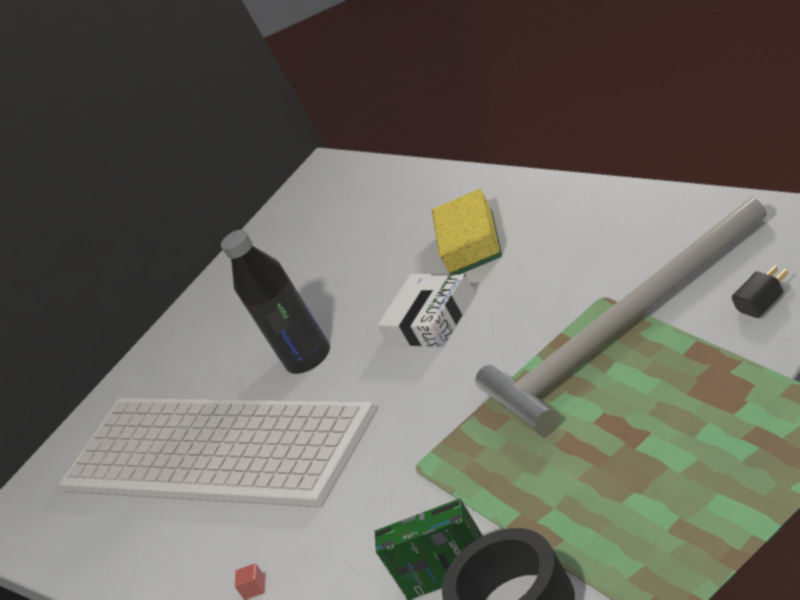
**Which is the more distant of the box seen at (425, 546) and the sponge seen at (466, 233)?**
The sponge.

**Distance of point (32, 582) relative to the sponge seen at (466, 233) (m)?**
~0.59 metres.

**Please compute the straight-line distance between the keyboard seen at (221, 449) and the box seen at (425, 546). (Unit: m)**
~0.37 metres.

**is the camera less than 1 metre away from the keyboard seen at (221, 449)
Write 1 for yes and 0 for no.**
0

